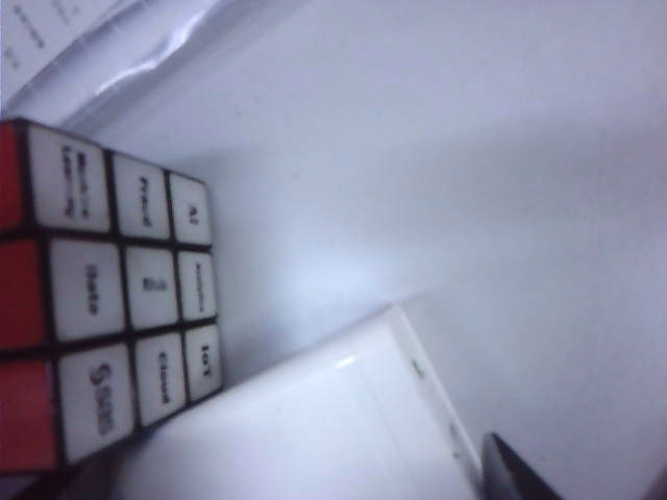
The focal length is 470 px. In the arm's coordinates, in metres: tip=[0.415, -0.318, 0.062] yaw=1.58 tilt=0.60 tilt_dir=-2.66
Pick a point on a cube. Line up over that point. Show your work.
Cube: at (115, 291)
Where the gripper would land: (296, 440)
Error right in the image ≈ -0.034 m
Error up in the image ≈ 0.029 m
Image right, in the arm's axes = (cos(yaw), sin(yaw)) = (cos(1.58), sin(1.58)) = (-0.009, 1.000)
Image up, in the arm's axes = (-sin(yaw), cos(yaw)) = (-1.000, -0.009)
Move = error right × image right + error up × image up = -0.034 × (-0.009, 1.000) + 0.029 × (-1.000, -0.009) = (-0.029, -0.034) m
New position = tip + move = (0.415, -0.318) + (-0.029, -0.034) = (0.386, -0.352) m
Length of the move = √((-0.029)² + (-0.034)²) = 0.045 m
Lined up before the move (within 0.02 m)? 0.045 ≥ 0.02, so no
